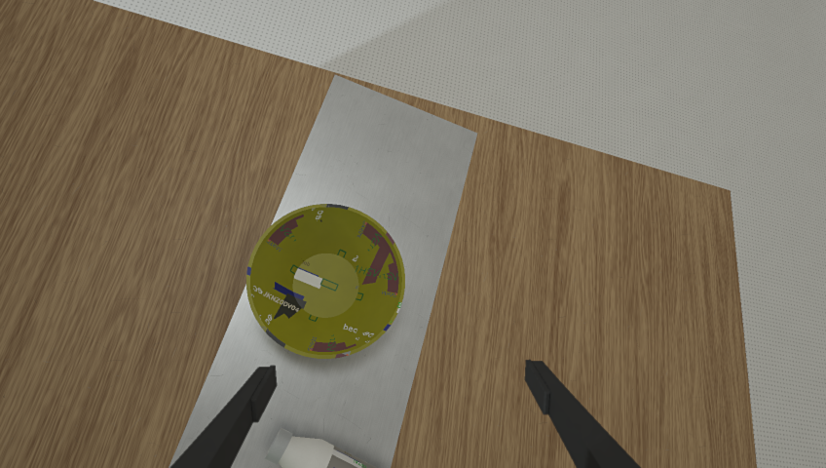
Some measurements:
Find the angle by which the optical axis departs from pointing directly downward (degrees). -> 22 degrees
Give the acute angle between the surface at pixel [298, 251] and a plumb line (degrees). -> 42 degrees
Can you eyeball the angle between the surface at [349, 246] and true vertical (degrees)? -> 42 degrees
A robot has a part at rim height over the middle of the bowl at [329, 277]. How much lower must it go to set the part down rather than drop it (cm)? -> 4.7 centimeters
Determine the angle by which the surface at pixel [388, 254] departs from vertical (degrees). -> 39 degrees
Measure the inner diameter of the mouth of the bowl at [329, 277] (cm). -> 15.6 centimeters
